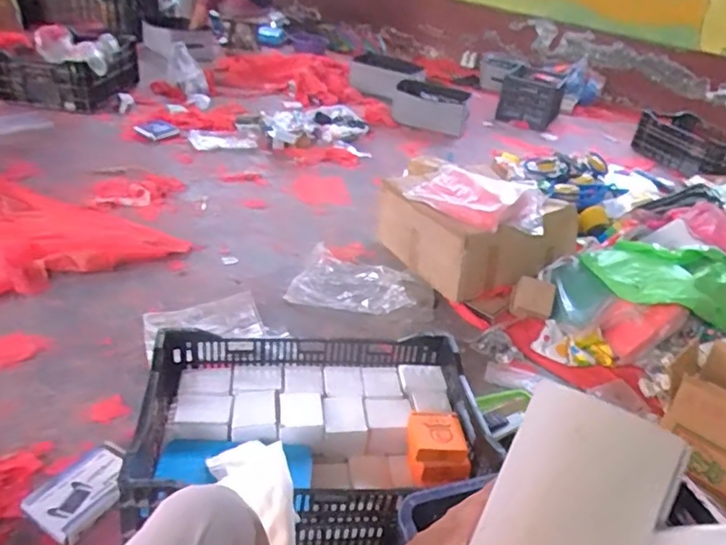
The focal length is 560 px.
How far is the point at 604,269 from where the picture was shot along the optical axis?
65.78 inches

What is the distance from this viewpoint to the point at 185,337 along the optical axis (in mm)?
1093

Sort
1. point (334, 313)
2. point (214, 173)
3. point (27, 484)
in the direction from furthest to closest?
point (214, 173) > point (334, 313) > point (27, 484)

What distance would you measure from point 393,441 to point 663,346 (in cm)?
90.6

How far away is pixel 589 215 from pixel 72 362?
186.7cm

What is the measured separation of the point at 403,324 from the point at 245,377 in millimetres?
575

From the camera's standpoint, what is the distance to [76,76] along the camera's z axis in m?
2.427

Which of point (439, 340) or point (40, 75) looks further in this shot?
point (40, 75)

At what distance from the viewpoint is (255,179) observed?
2.410 m

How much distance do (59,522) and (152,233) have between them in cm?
93.8

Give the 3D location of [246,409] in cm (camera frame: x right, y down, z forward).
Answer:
(-21.0, 25.0, 104.8)

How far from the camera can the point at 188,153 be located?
2.432 meters

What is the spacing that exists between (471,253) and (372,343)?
572 millimetres

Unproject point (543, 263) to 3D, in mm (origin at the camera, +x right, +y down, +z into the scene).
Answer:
(589, -29, 1795)

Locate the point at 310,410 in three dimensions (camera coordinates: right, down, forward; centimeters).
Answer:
(-9.3, 25.3, 104.2)

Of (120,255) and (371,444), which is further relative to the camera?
(120,255)

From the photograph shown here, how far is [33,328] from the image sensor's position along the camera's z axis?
142.3cm

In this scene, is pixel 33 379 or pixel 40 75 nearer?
pixel 33 379

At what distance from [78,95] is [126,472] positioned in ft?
7.020

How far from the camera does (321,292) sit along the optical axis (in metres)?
1.684

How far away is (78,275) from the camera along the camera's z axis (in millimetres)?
1557

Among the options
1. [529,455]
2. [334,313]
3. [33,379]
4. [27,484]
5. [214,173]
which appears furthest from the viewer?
[214,173]

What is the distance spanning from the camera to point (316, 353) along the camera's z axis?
3.873 ft
